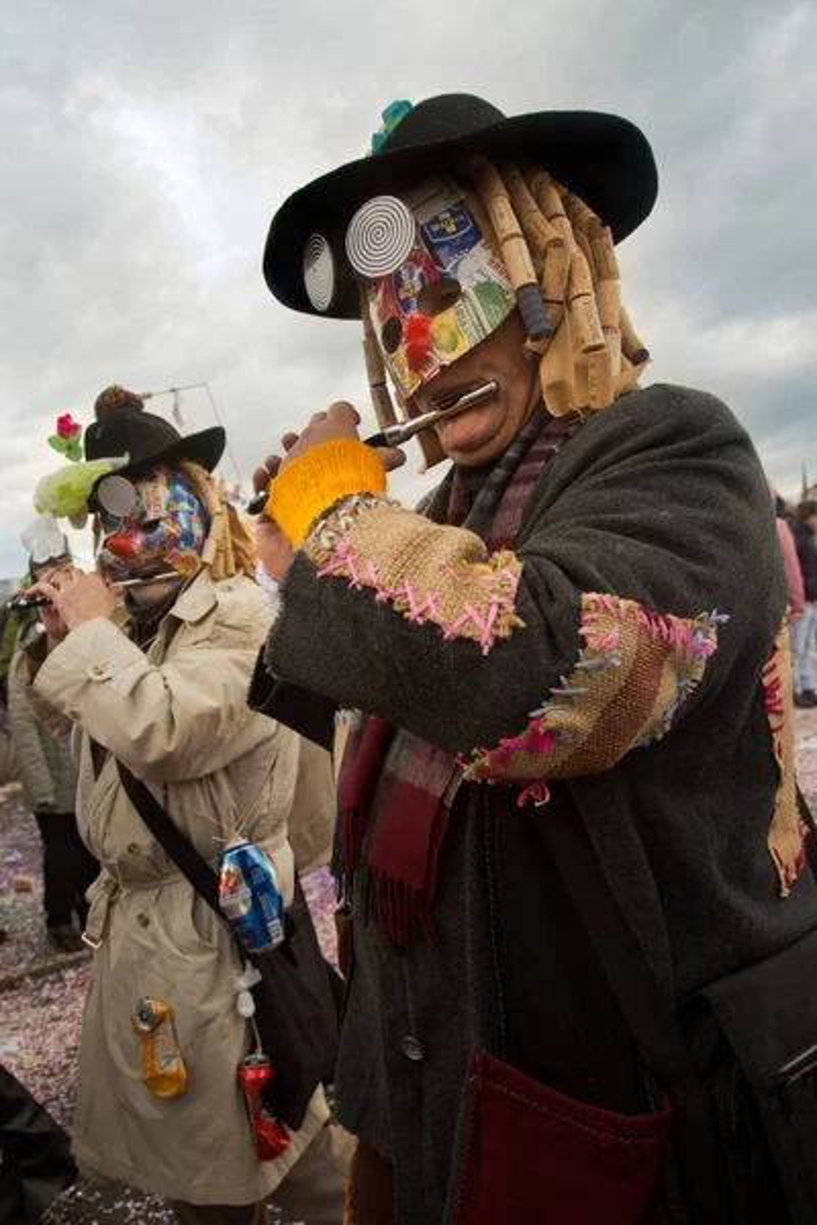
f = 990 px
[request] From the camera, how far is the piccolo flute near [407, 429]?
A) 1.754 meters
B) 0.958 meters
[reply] B
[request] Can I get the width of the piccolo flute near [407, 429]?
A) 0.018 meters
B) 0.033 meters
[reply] A
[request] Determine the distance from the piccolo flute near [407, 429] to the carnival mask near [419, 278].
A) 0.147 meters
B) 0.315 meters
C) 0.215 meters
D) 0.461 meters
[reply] A
